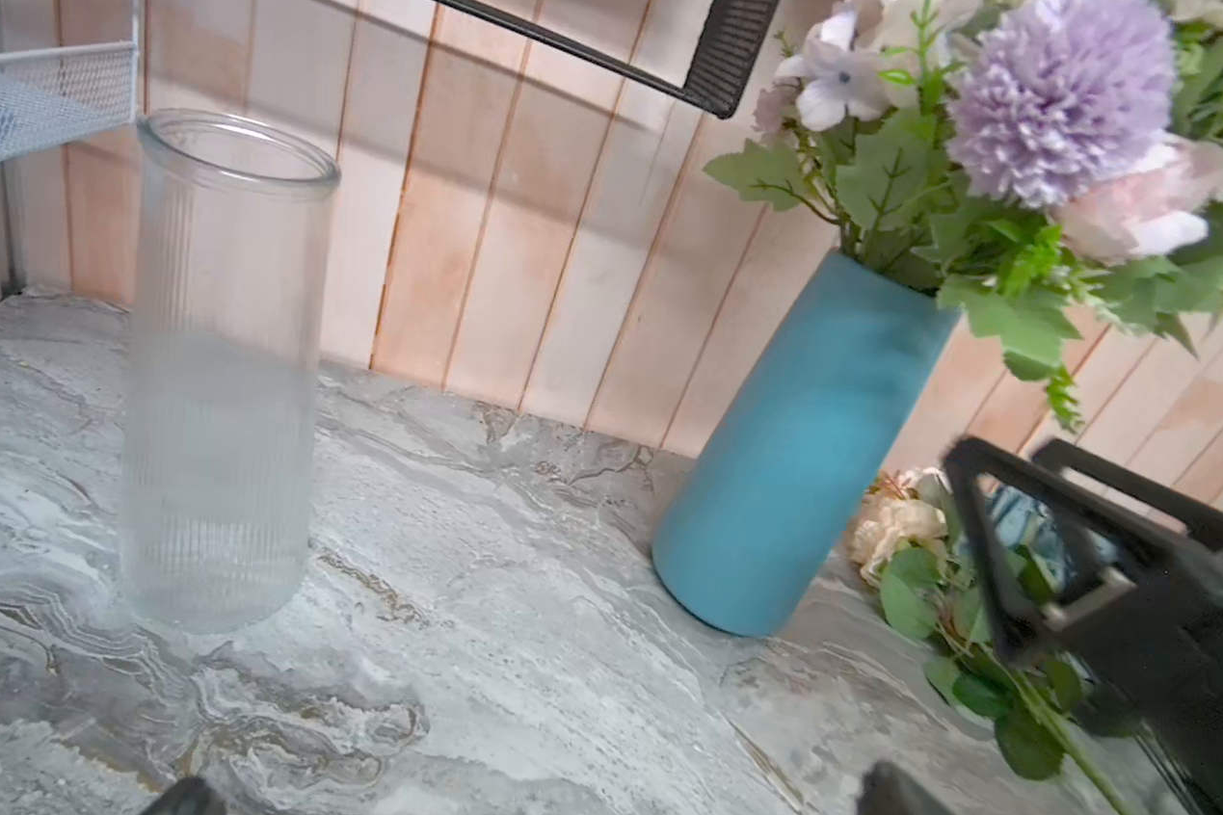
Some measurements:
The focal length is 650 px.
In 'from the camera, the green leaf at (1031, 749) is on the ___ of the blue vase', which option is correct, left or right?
Right

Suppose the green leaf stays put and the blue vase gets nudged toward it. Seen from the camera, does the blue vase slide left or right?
Right

